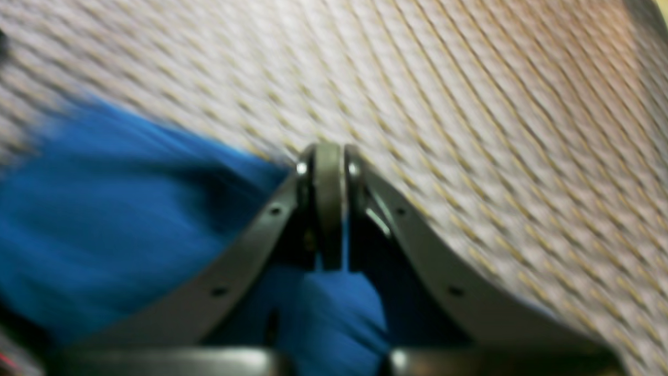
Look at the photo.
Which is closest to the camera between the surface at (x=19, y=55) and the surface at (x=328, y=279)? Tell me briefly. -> The surface at (x=328, y=279) is closest.
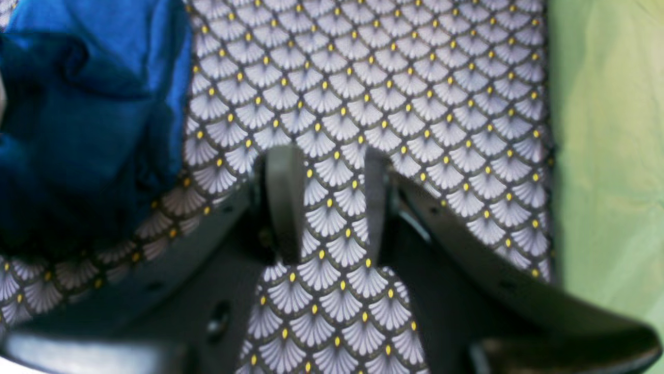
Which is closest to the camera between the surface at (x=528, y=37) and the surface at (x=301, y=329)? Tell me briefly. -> The surface at (x=301, y=329) is closest.
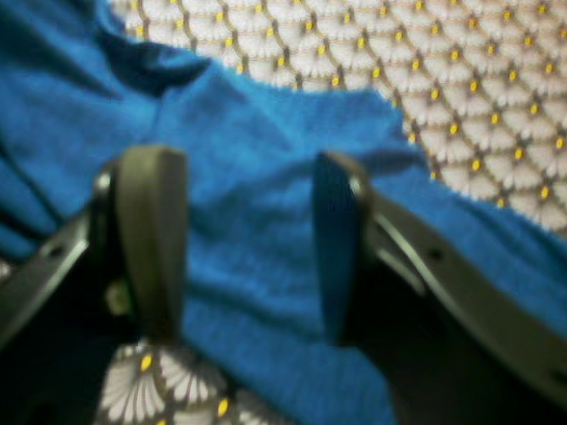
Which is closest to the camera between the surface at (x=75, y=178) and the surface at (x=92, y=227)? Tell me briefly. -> The surface at (x=92, y=227) is closest.
